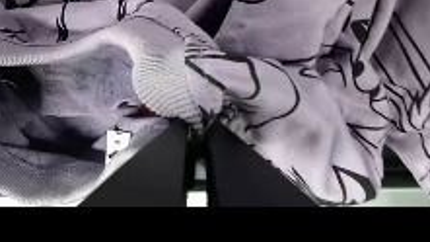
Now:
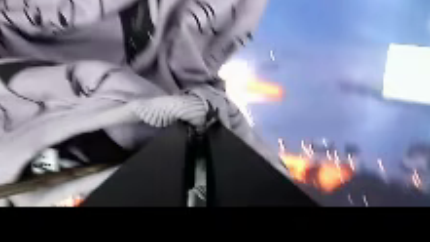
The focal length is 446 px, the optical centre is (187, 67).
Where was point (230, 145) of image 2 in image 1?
on the gripper
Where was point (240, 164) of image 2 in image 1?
on the gripper
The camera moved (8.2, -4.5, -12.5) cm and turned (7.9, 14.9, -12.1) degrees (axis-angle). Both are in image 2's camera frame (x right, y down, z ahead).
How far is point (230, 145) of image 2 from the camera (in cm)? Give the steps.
Same point in image 1: it moves with the camera, so can't triangulate
Estimated depth ≈ 17.1 cm
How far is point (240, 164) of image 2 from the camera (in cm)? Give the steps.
Same point in image 1: it moves with the camera, so can't triangulate
Estimated depth ≈ 15.8 cm
